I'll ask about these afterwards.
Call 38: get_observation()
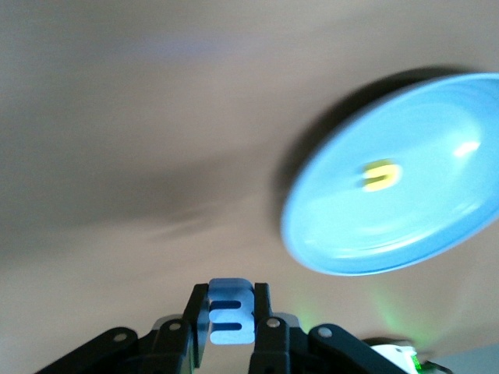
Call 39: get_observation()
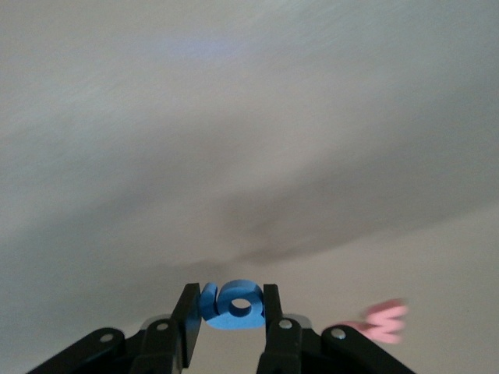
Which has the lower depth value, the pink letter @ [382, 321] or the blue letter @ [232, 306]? The blue letter.
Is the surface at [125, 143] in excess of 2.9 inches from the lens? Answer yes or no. Yes.
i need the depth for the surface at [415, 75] 6.6 inches.
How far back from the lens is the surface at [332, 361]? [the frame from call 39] 4.0 inches.
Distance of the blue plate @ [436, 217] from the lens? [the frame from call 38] 10.7 inches.
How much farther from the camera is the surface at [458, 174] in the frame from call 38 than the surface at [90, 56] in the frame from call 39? 3.4 inches.
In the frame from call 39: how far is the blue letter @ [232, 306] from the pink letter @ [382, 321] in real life 5.1 inches.
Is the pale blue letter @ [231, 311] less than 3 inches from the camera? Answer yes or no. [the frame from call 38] No.
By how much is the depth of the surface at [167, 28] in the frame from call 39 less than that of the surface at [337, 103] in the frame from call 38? 1.3 inches.
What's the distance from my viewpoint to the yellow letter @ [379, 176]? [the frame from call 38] 8.7 inches.
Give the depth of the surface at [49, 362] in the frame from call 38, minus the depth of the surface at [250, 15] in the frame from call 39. 8.1 inches.
